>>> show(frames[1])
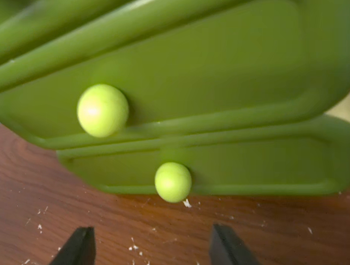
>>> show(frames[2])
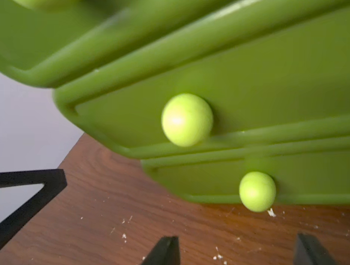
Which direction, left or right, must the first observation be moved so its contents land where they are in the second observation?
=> right
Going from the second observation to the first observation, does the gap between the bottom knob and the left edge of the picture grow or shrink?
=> shrink
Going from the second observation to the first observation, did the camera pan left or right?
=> right
